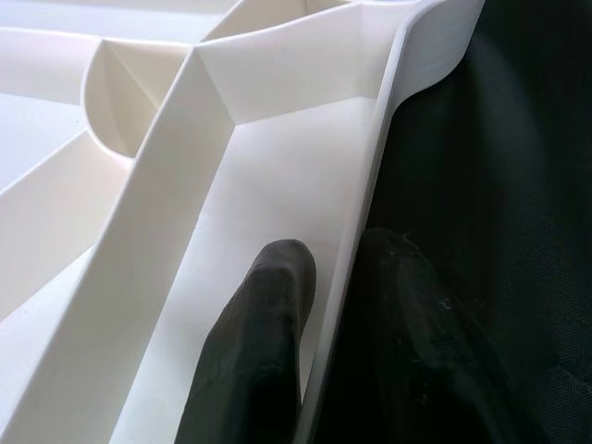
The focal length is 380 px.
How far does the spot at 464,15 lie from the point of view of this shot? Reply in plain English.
Roughly 10.9 centimetres.

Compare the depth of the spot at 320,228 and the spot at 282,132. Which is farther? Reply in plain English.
The spot at 282,132 lies farther out.

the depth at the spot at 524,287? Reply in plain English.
Maybe 10.4 centimetres.

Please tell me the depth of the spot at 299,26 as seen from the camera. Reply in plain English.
The depth is 11.9 centimetres.

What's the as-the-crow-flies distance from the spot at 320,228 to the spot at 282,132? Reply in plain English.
About 4.8 centimetres apart.

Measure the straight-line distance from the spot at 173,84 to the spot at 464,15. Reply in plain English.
Looks like 9.2 centimetres.

